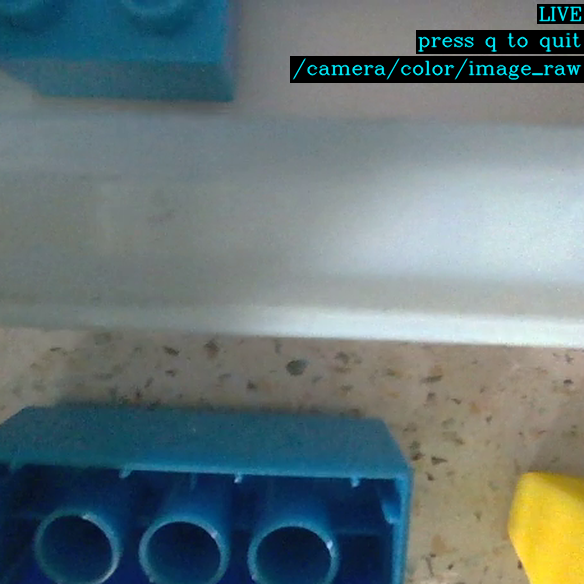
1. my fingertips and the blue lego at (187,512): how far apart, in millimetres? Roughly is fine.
24 mm
